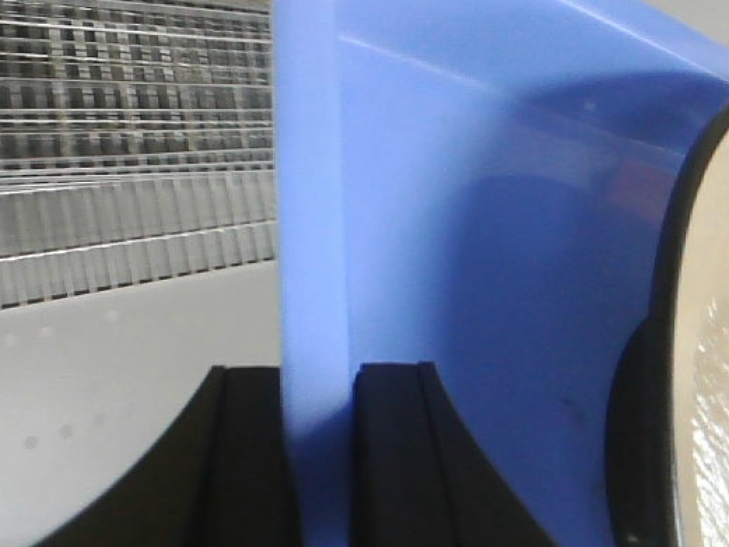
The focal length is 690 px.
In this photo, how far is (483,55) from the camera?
185 mm

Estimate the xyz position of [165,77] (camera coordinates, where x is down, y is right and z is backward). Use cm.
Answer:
(-30.6, -30.9, -104.4)

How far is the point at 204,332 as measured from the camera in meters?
1.234

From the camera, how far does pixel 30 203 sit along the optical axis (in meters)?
1.044

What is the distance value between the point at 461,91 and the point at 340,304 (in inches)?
4.03

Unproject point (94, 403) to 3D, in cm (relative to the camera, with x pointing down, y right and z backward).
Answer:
(21.0, -43.5, -109.9)

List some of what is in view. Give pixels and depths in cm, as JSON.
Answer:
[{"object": "tray", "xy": [448, 214], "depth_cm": 18.4}]

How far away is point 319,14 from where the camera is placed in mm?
124

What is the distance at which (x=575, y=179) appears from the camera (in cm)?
22.0

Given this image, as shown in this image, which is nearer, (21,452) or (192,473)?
(192,473)

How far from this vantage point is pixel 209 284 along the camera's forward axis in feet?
4.086

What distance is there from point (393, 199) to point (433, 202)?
0.012m

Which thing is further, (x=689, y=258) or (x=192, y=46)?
(x=192, y=46)

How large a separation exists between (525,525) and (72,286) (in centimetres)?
112.8

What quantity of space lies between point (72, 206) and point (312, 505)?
3.658ft

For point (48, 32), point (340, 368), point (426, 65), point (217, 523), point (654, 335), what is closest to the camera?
point (217, 523)

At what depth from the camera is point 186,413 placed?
0.305ft

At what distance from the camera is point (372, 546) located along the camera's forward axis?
0.072 metres
